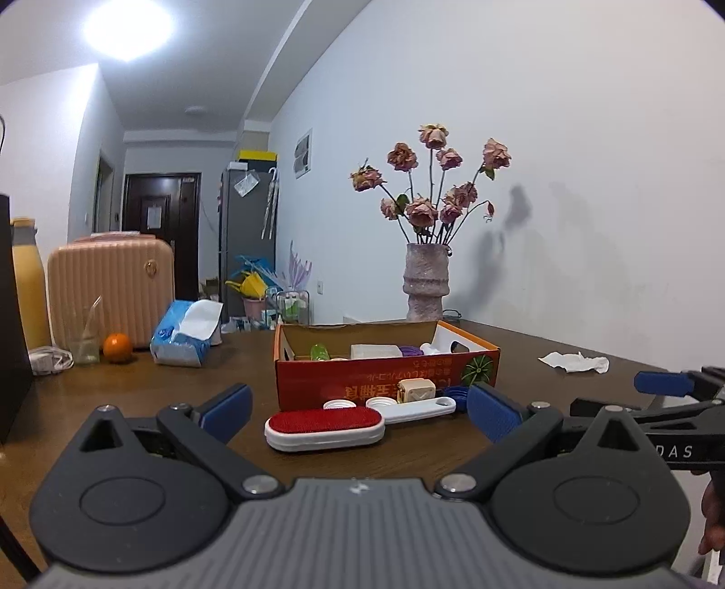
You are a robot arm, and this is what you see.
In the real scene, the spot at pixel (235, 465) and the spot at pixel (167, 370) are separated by two feet, point to point.
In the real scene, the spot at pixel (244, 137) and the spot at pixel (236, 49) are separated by five feet, point to point.
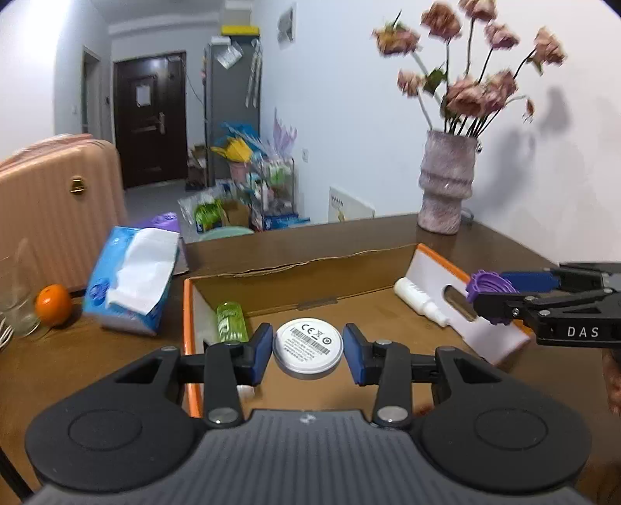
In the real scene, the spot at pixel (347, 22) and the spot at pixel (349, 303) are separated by five feet, point to point.
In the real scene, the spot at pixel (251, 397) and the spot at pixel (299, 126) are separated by six feet, point to point.
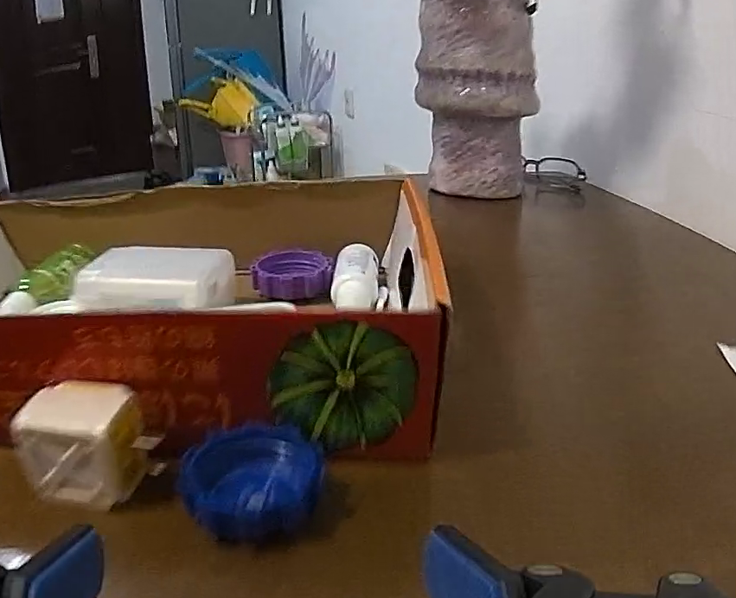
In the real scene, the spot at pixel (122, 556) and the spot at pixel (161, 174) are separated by fourteen feet, point to point.
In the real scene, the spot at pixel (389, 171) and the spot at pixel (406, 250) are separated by four feet, point to point.
